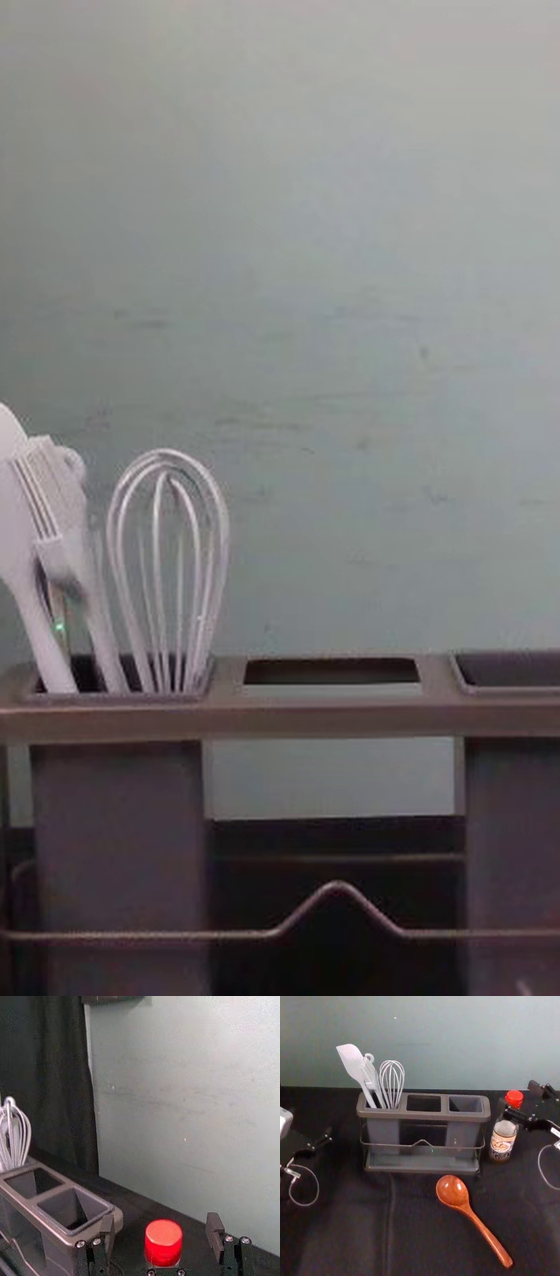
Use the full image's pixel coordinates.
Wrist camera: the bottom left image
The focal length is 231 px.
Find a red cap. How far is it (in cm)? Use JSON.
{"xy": [163, 1241], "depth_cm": 17.2}
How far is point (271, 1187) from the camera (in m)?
0.655
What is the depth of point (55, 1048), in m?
0.867
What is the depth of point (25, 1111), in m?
0.881
